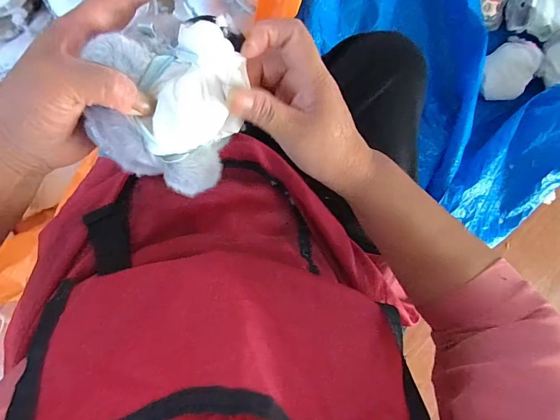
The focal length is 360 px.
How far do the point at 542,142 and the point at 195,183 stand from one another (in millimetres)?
876

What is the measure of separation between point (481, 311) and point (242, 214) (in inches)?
9.49

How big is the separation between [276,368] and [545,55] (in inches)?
39.83

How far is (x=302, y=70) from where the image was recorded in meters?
0.252

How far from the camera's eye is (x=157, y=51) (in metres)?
0.234

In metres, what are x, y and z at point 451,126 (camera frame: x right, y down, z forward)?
(0.382, -0.186, 0.798)

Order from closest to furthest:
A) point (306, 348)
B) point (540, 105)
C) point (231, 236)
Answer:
point (306, 348), point (231, 236), point (540, 105)

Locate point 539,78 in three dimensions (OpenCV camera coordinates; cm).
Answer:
(61.2, -31.0, 84.2)

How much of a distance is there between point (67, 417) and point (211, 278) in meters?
0.101

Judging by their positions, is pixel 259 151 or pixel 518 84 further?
pixel 518 84

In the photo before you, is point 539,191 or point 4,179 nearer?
point 4,179

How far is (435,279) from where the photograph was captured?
11.72 inches

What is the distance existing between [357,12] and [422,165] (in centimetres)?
37.8

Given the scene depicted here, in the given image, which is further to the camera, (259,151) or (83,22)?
(259,151)

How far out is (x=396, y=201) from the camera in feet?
0.907

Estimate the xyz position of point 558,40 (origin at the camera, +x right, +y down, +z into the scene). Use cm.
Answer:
(64.2, -39.1, 82.0)

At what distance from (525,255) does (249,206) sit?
0.844 metres

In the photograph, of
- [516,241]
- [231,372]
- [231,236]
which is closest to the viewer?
[231,372]

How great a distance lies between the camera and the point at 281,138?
257 mm

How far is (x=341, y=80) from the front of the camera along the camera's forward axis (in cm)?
43.1

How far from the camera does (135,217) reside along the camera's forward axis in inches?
14.31

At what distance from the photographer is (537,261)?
0.916m

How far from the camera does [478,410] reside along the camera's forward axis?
0.240m
